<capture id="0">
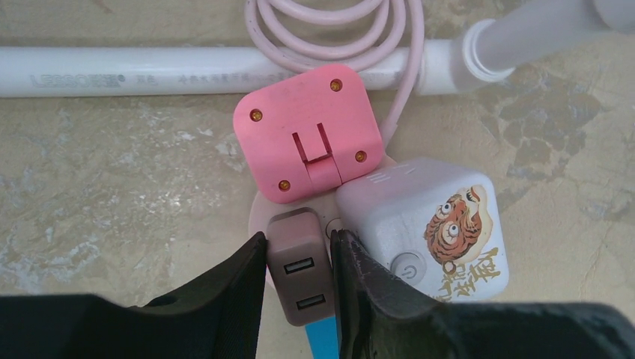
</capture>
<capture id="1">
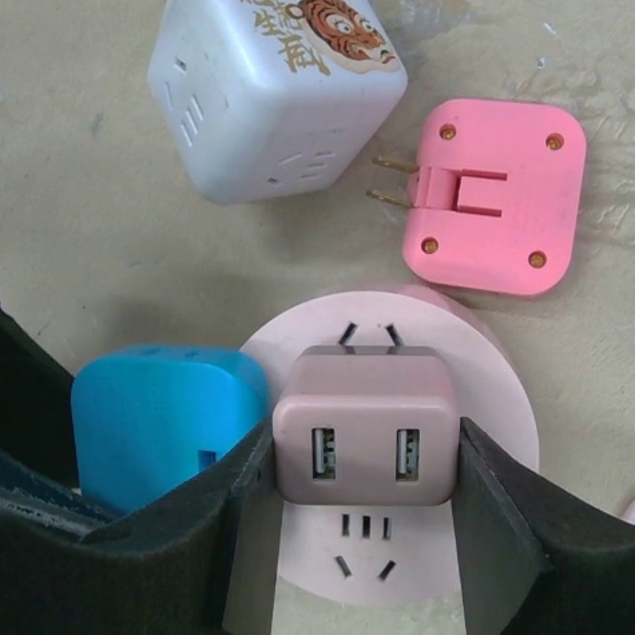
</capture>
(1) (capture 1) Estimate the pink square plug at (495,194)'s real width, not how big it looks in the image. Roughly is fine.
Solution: 57 millimetres
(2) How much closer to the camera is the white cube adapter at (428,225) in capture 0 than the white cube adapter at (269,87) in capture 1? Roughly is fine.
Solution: 25 millimetres
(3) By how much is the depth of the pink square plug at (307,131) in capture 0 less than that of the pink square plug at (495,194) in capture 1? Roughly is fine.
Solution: 43 millimetres
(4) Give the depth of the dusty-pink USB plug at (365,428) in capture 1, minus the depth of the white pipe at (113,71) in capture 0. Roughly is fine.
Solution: -41 millimetres
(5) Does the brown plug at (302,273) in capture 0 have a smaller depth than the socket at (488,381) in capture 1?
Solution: Yes
